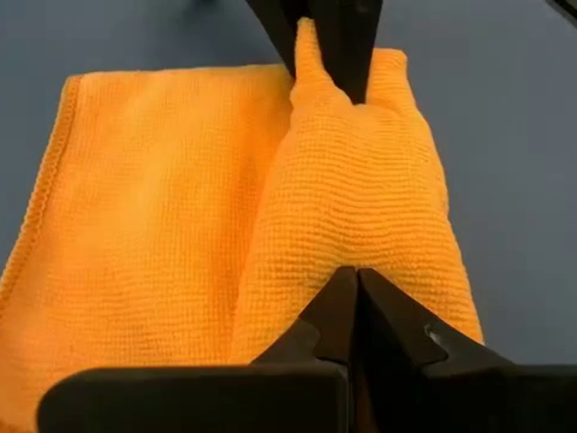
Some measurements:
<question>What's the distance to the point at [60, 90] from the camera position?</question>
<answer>18.0 centimetres</answer>
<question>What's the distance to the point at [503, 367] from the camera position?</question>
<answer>3.5 centimetres</answer>
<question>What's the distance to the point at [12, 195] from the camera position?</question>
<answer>15.7 centimetres</answer>
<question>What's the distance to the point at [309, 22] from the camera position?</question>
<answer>14.1 centimetres</answer>
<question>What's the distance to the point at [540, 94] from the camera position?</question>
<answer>15.6 centimetres</answer>
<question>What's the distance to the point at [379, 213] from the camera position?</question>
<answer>11.1 centimetres</answer>
